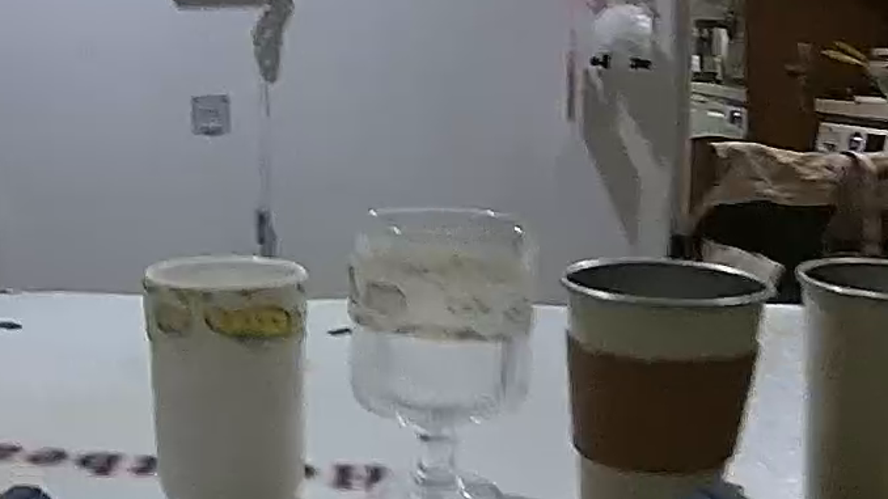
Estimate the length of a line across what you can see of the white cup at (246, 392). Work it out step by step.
Actual size ≈ 5.8 cm
Endpoints: (153, 392), (301, 392)
Apparent size = 301 - 153 = 148 px
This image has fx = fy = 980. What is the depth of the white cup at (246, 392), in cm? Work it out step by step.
Depth = focal length * actual size / apparent size = 980 * 5.8 / 148 = 38.4 cm
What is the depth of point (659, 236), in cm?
135.9
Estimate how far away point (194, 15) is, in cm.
134.1
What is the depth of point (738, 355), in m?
0.34
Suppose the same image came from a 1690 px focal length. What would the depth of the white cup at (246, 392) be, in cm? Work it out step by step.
Depth = focal length * actual size / apparent size = 1690 * 5.8 / 148 = 66.2 cm
